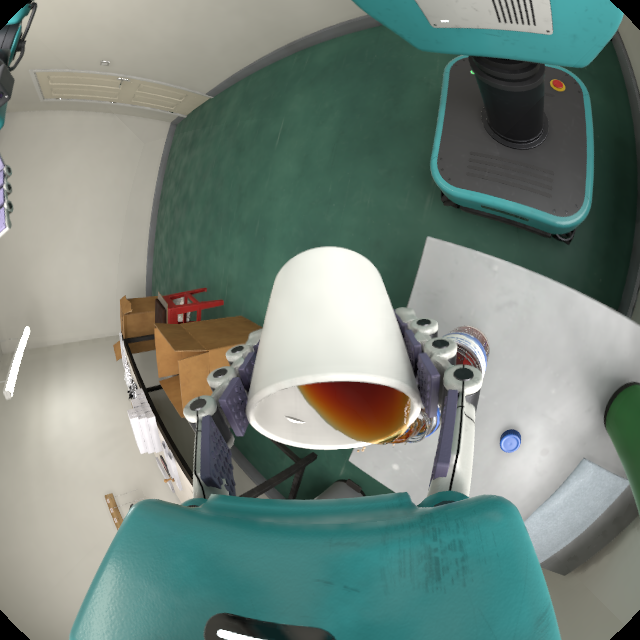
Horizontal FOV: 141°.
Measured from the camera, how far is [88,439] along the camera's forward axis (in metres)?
1.51

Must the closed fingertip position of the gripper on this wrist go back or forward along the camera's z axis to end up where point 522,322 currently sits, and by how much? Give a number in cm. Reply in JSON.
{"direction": "forward", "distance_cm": 9.9}

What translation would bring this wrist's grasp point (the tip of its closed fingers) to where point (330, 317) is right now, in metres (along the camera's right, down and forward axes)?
(-0.002, -0.016, -0.044)

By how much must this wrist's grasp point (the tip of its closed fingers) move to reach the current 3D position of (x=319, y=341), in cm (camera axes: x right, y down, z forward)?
(-0.7, -0.7, -5.3)

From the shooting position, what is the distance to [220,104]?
1756 mm

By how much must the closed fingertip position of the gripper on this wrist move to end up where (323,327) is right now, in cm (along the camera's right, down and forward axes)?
(-0.5, -1.2, -4.8)

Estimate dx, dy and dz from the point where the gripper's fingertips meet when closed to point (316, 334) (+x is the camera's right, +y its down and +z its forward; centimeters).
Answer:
(-0.8, -1.0, -5.0)

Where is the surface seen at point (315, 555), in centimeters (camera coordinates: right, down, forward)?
(-0.1, 3.6, 2.8)

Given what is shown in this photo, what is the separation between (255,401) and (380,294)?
80 mm

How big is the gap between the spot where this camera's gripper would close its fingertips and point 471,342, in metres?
0.15

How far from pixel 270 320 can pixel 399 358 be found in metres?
0.06

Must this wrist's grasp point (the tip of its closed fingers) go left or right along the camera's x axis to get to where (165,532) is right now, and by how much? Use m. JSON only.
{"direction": "left", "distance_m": 0.036}

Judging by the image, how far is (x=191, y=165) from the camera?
216.9 centimetres

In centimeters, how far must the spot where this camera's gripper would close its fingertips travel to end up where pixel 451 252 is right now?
24.3

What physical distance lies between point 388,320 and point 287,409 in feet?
0.25

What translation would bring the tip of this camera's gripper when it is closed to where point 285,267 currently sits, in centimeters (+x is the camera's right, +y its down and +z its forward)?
(-2.8, -4.7, 0.5)

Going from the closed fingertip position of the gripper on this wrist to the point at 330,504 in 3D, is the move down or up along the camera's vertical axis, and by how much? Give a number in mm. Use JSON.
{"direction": "down", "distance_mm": 21}

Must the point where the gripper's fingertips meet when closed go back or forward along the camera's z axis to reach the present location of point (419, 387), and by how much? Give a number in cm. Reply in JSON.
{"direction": "back", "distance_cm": 4.2}

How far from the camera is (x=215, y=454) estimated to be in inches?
2.91

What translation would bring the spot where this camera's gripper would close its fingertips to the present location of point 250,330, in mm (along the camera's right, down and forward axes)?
(-412, 46, 1330)
